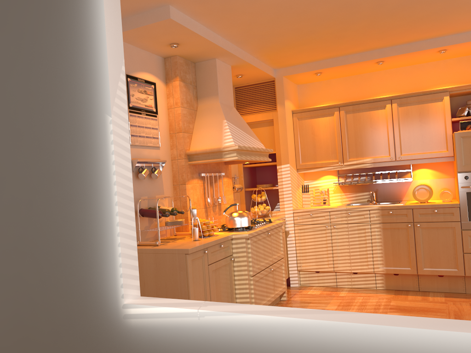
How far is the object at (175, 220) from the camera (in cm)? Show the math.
Opposite edges: (165, 221), (184, 221)
Physical size ≈ 17.8 cm
Size in the image = 184 - 165 = 19 px
Focal length ≈ 410 px
Distance from the camera = focal length * physical size / size in the image = 410 * 17.8 / 19 = 384.1 cm
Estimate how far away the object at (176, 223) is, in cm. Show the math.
Opposite edges: (165, 223), (184, 222)
Physical size ≈ 17.5 cm
Size in the image = sqrt((184 - 165)^2 + (223 - 222)^2) = 19 px
Distance from the camera = focal length * physical size / size in the image = 410 * 17.5 / 19 = 377.6 cm
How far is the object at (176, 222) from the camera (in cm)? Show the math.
Opposite edges: (165, 223), (184, 221)
Physical size ≈ 17.6 cm
Size in the image = sqrt((184 - 165)^2 + (223 - 221)^2) = 19 px
Distance from the camera = focal length * physical size / size in the image = 410 * 17.6 / 19 = 379.8 cm
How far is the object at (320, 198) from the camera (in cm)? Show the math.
Opposite edges: (321, 188), (321, 206)
Physical size ≈ 22.4 cm
Size in the image = 206 - 188 = 18 px
Distance from the camera = focal length * physical size / size in the image = 410 * 22.4 / 18 = 510.2 cm
